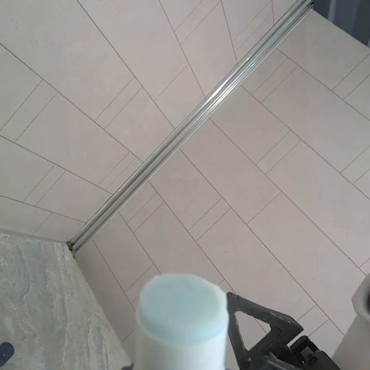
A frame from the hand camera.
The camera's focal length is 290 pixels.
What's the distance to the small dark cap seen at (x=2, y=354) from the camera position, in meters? Estimated at 0.422 meters.
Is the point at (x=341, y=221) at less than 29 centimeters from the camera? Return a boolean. false
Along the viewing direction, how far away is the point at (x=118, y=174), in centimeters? Somewhere near 85.2 centimeters.
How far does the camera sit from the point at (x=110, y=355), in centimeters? It's roughly 65.3 centimeters from the lens.
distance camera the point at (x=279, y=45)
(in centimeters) Somewhere near 87.3 centimeters.
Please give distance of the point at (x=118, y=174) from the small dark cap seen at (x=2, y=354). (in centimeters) ~51.6 centimeters
